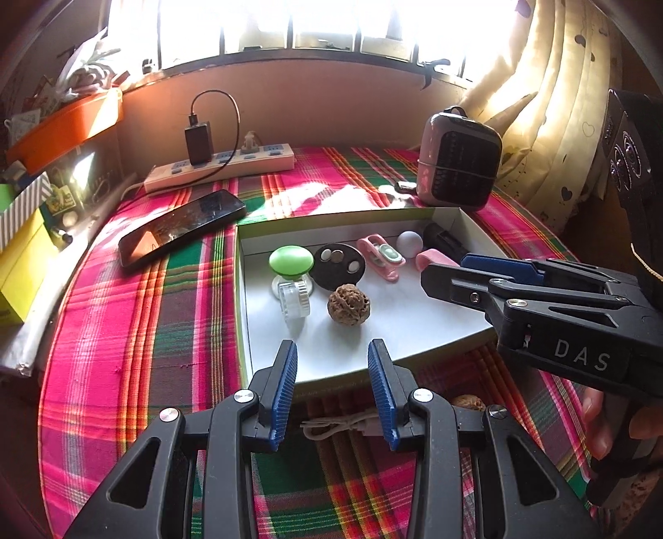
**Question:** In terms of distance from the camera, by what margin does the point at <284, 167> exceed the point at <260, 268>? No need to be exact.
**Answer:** 153 mm

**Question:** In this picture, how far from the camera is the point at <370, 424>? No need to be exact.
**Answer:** 127 mm

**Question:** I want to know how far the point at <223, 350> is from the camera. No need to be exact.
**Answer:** 164 mm

